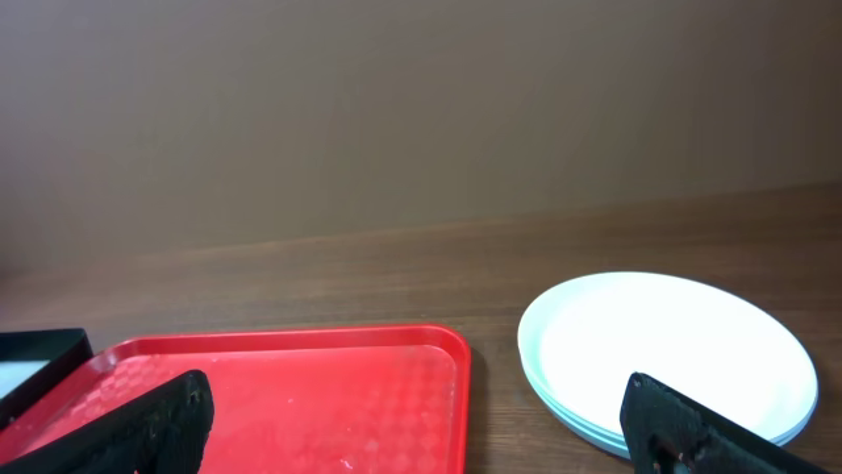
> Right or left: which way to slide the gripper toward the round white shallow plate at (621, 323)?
I'd say right.
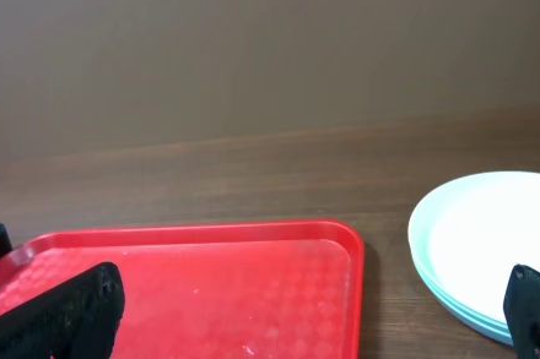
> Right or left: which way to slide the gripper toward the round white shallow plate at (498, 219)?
I'd say right.
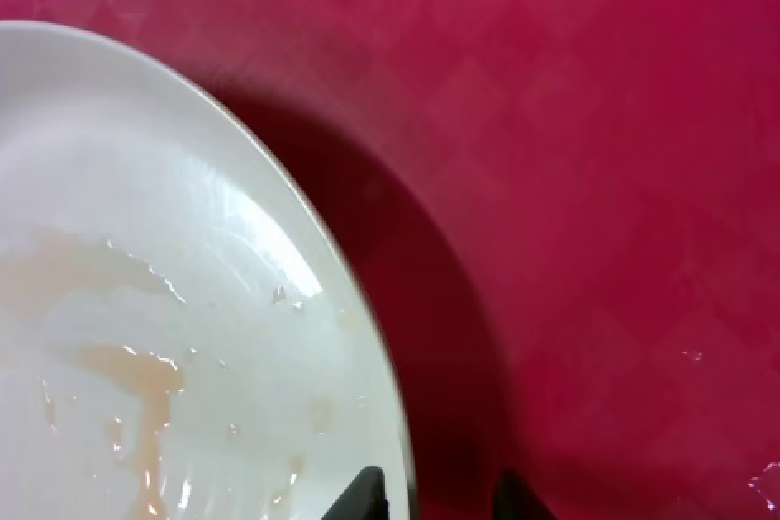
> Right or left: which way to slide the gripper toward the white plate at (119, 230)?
I'd say left.
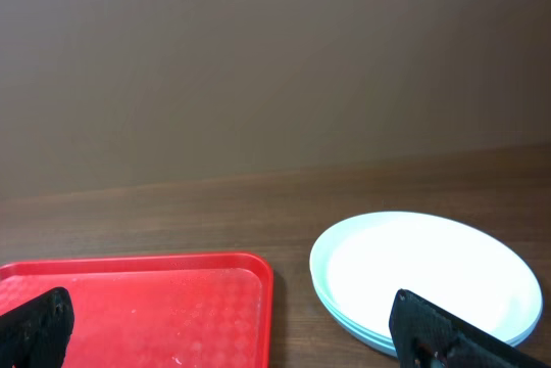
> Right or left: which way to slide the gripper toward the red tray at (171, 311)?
I'd say left.
